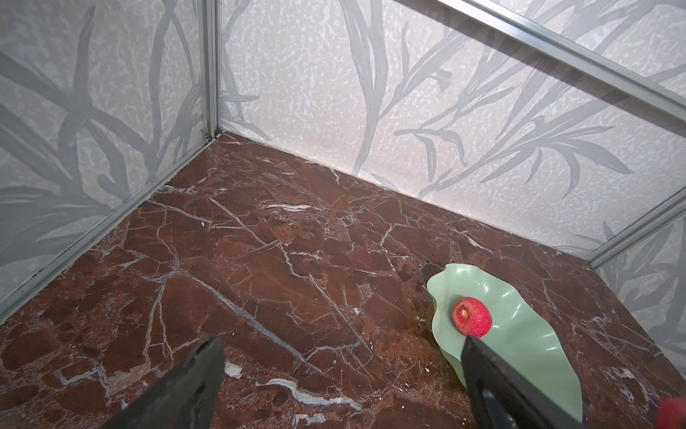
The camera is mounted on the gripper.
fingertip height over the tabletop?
23.2 cm

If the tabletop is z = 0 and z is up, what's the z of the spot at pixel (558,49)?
37.7 cm

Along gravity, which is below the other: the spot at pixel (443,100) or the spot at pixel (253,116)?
the spot at pixel (253,116)

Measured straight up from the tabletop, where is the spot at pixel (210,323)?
0.0 cm

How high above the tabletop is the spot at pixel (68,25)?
20.1 cm

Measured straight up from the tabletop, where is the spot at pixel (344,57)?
22.9 cm

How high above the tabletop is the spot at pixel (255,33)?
20.8 cm

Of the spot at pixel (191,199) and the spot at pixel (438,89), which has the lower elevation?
the spot at pixel (191,199)

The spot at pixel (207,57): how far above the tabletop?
14.0 cm

